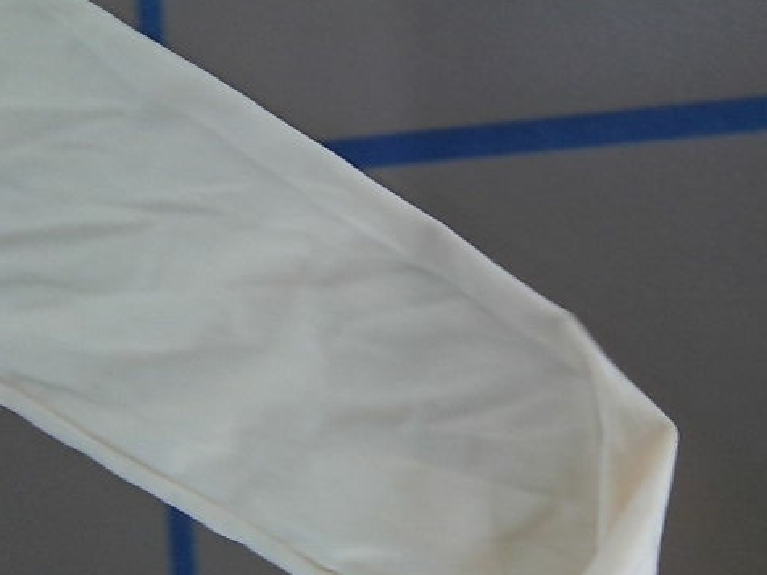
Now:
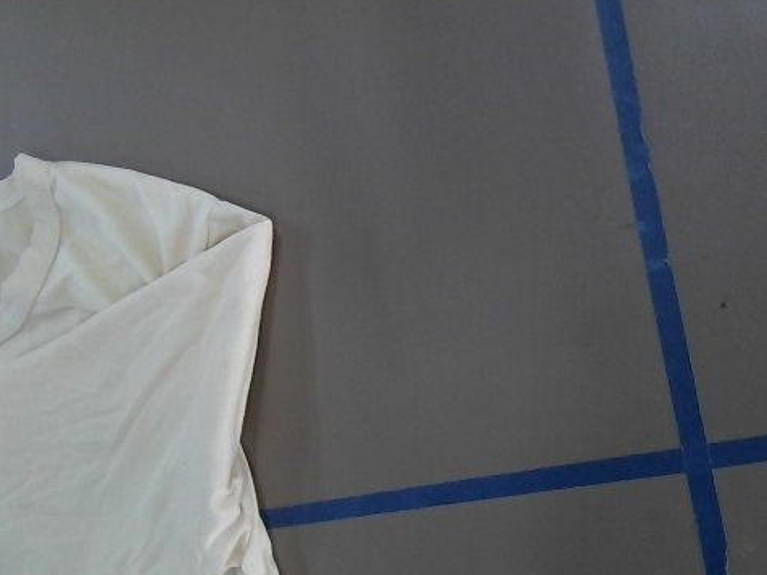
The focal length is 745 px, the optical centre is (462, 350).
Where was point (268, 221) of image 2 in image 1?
out of view
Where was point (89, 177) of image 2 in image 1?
out of view
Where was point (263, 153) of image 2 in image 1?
out of view
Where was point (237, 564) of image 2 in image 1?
out of view
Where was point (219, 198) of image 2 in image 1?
out of view
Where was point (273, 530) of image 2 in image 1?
out of view
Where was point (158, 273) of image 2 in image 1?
out of view
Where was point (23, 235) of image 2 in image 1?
out of view
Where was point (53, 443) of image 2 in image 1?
out of view
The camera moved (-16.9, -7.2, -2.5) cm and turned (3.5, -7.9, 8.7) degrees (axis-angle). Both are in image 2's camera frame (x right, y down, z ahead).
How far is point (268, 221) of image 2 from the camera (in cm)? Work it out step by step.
Match in image 1: out of view, so can't triangulate
Depth by eye: about 34.6 cm
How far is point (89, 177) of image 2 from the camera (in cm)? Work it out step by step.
Match in image 1: out of view, so can't triangulate
Depth by eye: about 38.8 cm
